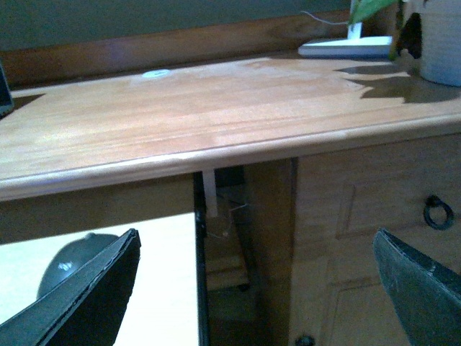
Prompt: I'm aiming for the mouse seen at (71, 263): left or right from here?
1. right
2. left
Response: 2

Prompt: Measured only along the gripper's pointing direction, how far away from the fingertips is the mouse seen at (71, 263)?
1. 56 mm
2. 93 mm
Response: 2

